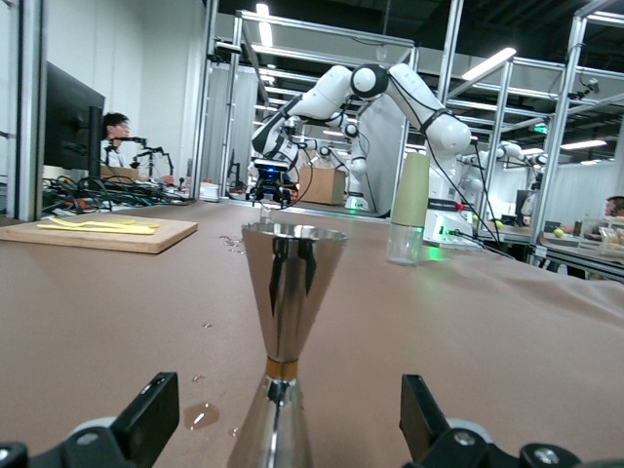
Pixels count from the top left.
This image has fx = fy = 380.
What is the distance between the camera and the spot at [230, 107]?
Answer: Around 240.2 cm.
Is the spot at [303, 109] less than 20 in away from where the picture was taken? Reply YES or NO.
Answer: NO.
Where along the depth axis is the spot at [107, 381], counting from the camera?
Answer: Around 23.6 cm.
